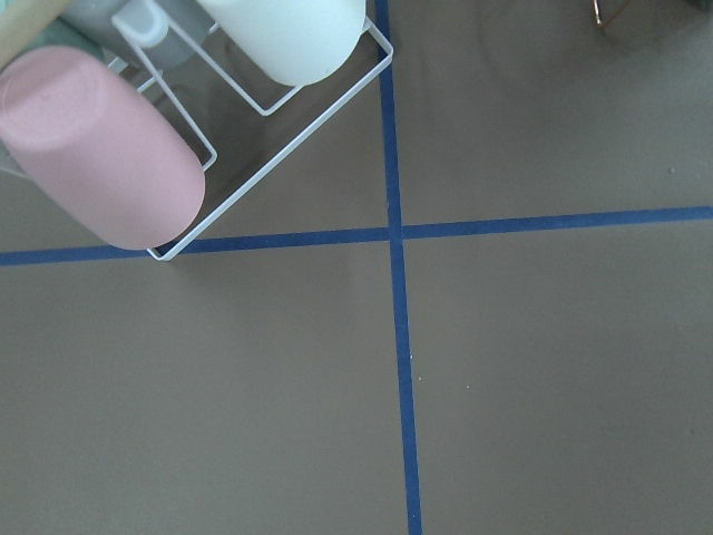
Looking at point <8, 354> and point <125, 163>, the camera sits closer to point <125, 163>.
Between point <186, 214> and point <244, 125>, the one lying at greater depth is point <244, 125>.
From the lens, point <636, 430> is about 377 millimetres away.
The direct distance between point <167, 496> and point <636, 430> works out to 346 millimetres.
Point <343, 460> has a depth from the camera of 378 millimetres.
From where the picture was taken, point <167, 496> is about 378 millimetres away.
